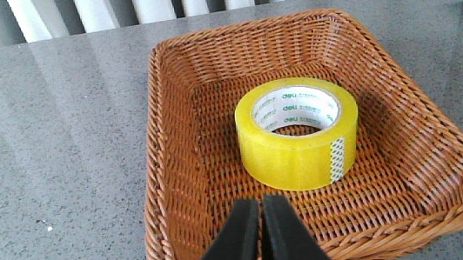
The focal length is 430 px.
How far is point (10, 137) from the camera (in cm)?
48.9
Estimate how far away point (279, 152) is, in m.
0.345
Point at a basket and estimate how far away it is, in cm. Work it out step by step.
Pixel: (419, 183)
Endpoints: (148, 160), (454, 125)
Span in pixels = sqrt((454 - 148)^2 + (160 - 125)^2) = 308 px
Physical span ≈ 24.2 cm
Depth = focal length * physical span / span in pixels = 430 * 24.2 / 308 = 33.8 cm
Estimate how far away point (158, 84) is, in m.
0.428
